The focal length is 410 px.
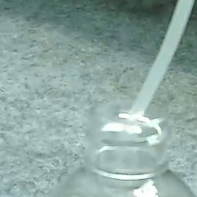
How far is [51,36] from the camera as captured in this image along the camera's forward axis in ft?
1.228

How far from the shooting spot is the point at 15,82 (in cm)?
32.6

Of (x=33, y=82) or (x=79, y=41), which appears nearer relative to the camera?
(x=33, y=82)

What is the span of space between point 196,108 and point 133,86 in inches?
2.05

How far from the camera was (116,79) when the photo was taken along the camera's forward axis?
0.322 m

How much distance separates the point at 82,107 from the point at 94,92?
19 millimetres

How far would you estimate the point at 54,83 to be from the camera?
323 mm

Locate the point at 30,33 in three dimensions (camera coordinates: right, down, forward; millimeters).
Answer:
(-61, -58, 380)

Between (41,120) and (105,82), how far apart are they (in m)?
0.061

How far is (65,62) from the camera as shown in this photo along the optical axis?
0.344 meters

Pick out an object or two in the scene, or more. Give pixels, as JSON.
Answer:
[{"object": "dip tube", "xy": [176, 29]}]

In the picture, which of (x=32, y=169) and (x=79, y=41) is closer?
(x=32, y=169)

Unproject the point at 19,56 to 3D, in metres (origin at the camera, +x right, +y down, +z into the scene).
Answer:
(-0.066, -0.035, 0.353)

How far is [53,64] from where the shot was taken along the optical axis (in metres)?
0.341

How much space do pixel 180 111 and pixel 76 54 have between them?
10.8cm

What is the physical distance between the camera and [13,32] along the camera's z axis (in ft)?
1.258

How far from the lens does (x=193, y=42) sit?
0.353 meters
